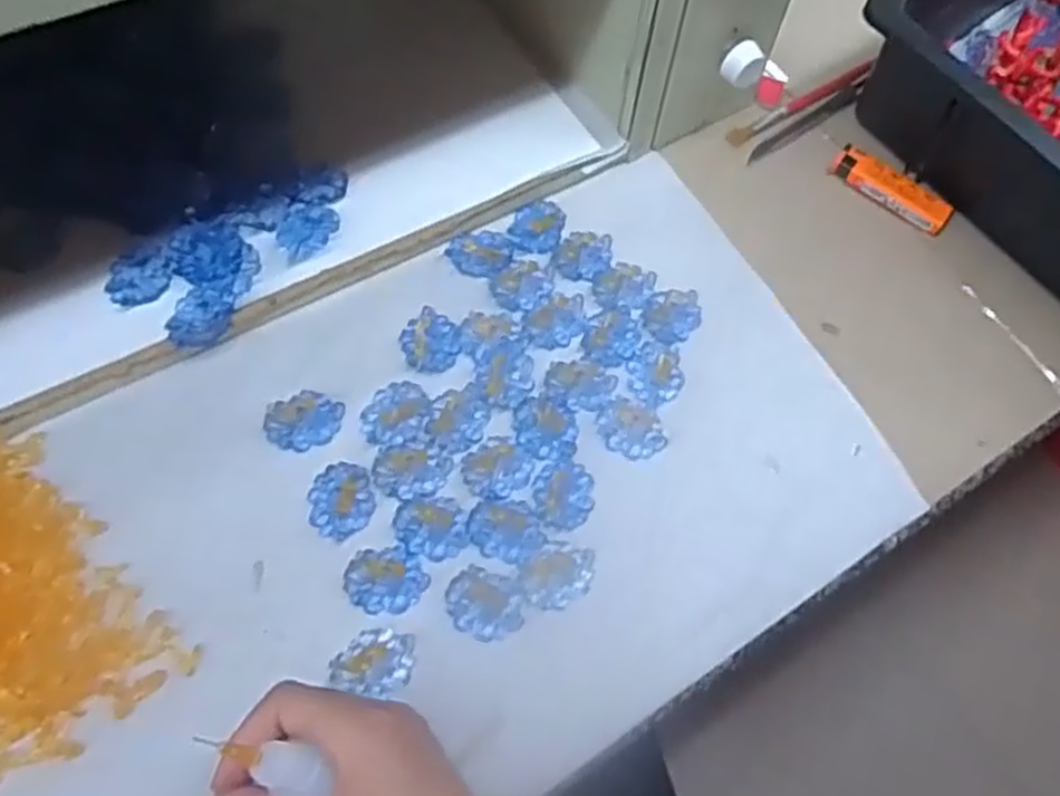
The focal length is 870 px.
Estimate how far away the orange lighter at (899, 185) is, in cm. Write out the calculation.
Opposite edges: (836, 155), (948, 222)
Actual size ≈ 8.4 cm
Apparent size = sqrt((948 - 836)^2 + (222 - 155)^2) = 131 px
Distance = focal length * actual size / apparent size = 870 * 8.4 / 131 = 55.8 cm
